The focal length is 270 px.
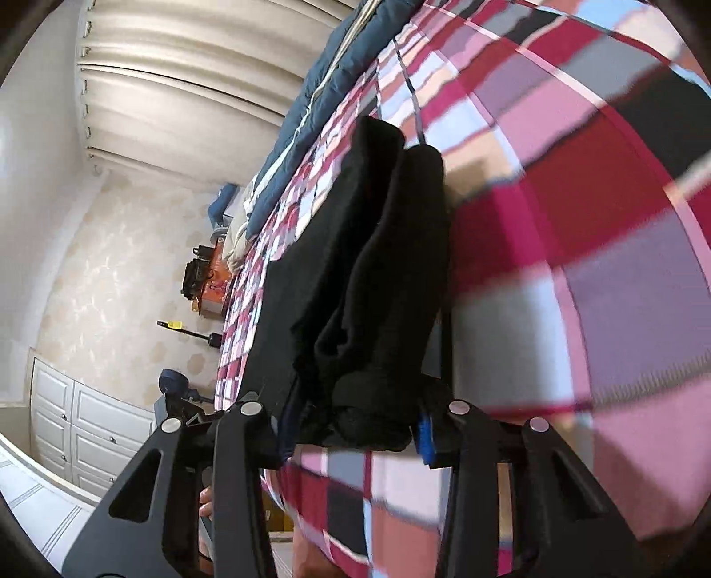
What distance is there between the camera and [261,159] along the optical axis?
66.11 inches

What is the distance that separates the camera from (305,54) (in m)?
1.073

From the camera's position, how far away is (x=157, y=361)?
1.683 m

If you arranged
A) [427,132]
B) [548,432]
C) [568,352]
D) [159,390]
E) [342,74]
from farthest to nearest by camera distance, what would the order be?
[159,390] > [342,74] > [427,132] > [568,352] > [548,432]

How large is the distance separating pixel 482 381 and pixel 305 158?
0.812 meters

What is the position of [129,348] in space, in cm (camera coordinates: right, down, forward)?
(-180.1, 49.0, 157.3)

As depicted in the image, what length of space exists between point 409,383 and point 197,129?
2008 mm

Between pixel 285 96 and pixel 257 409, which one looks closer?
pixel 257 409

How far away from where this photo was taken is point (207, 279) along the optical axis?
6.029ft

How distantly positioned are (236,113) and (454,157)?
5.565 feet

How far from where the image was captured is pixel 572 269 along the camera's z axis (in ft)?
0.293

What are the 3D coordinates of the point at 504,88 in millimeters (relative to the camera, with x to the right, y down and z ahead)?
(115, -154, 146)

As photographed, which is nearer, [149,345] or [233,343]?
[233,343]

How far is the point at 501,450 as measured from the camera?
6.4 centimetres

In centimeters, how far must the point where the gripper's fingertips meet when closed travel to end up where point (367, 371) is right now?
3.5

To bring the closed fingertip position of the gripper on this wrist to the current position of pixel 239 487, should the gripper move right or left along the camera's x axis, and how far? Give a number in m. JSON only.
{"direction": "left", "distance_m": 0.029}

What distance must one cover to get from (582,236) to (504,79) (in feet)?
0.516

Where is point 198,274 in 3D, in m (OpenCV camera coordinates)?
(-1.189, -0.098, 1.822)

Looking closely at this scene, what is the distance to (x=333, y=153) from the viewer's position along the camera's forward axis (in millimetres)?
500

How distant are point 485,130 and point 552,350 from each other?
0.517 ft

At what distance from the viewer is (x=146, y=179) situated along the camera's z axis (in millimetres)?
1844

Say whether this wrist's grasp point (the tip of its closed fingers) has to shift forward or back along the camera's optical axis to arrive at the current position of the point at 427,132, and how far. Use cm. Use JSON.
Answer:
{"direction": "forward", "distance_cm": 10.0}

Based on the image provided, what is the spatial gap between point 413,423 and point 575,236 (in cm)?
10.4

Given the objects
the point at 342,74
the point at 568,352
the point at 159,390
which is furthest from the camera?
the point at 159,390

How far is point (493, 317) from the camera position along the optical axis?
12.1cm

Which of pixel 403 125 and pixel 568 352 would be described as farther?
pixel 403 125

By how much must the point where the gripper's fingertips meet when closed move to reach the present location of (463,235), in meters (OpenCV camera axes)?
(0.064, -0.068, 0.025)
